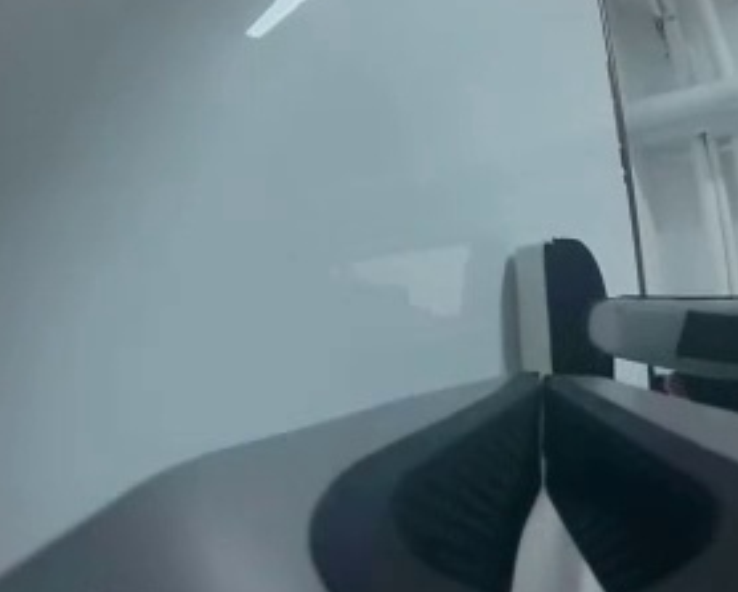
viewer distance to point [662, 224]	159.2 centimetres
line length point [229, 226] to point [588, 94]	38.9 centimetres
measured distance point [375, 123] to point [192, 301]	10.4 centimetres
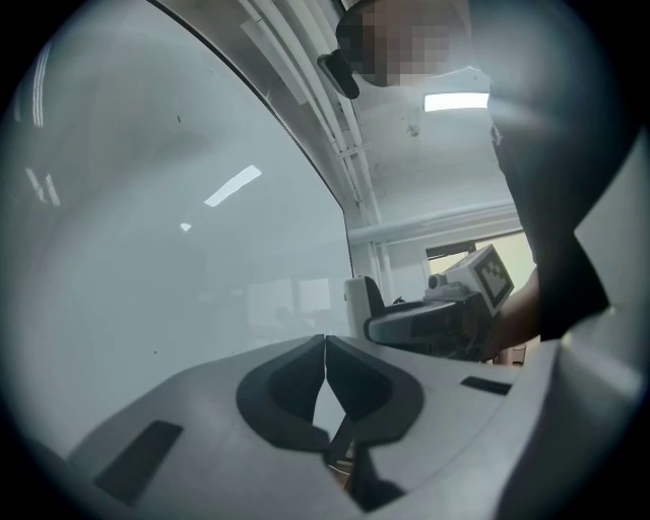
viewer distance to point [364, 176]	196.5 centimetres
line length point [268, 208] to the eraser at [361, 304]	23.4 centimetres
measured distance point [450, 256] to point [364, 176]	190.2 centimetres
